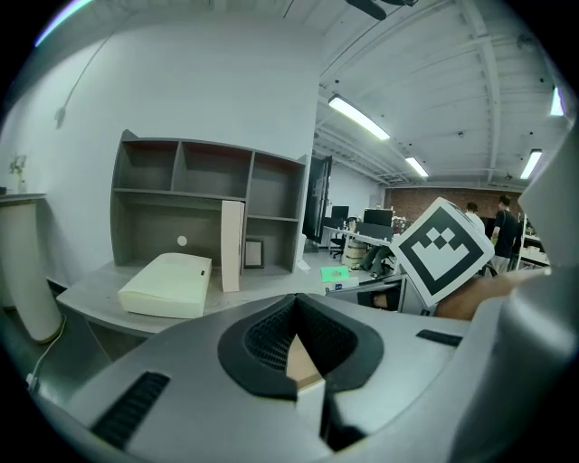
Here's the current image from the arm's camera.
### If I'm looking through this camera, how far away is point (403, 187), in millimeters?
3970 mm

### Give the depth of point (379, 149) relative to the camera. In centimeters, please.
270.0 cm

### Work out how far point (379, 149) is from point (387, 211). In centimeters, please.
176.2 cm

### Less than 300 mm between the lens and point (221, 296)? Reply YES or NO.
NO

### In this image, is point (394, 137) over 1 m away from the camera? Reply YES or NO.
YES

